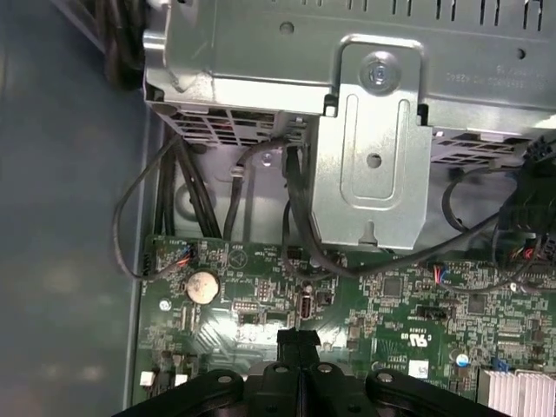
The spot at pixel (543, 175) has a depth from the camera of 7in.
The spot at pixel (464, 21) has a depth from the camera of 6in.
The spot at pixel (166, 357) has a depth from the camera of 9in.
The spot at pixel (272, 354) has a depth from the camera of 9in.
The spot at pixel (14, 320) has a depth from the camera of 4in.
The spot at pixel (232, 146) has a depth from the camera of 9in.
